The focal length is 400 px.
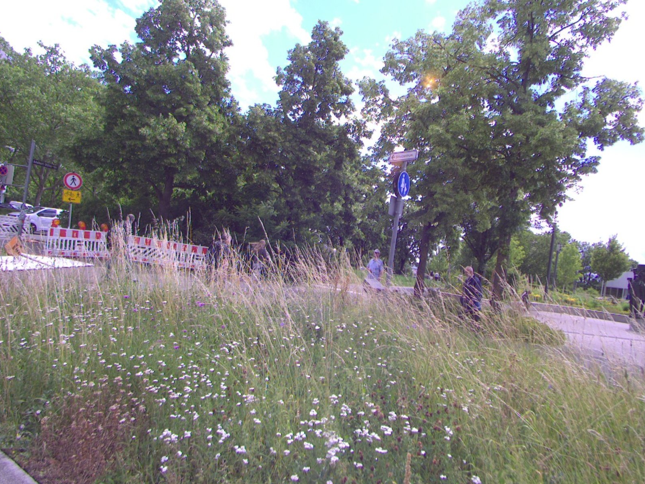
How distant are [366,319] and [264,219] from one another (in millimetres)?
11586

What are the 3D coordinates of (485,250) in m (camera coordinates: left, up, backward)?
(-11.46, -0.60, -27.55)

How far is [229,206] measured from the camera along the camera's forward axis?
1822 centimetres

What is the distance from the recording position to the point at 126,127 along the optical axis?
15787 millimetres

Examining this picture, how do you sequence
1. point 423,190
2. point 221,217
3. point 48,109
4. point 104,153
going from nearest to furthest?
1. point 423,190
2. point 104,153
3. point 221,217
4. point 48,109

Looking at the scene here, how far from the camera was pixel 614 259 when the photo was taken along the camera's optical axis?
97.8 feet

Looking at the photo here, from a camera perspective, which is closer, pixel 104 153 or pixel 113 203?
pixel 104 153

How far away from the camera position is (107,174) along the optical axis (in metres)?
21.2

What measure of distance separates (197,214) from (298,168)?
603 centimetres

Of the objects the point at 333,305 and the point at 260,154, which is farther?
the point at 260,154

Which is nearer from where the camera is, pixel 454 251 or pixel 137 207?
pixel 454 251

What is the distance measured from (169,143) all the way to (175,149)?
0.24m

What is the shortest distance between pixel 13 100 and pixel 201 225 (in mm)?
22266

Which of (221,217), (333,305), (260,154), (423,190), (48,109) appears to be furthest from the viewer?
(48,109)

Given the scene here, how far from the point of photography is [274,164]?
59.6ft

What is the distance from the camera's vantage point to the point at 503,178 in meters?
11.2

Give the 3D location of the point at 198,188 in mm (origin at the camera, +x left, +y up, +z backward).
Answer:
(6043, 2476, -19715)

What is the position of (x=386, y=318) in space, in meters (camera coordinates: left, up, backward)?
(-0.84, -0.97, -5.15)

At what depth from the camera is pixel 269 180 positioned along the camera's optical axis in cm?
1682

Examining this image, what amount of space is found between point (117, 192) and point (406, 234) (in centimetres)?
3335

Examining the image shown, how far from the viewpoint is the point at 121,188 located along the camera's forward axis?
21.1m

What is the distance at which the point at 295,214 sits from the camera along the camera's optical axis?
17.7 meters

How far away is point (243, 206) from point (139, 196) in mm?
8081
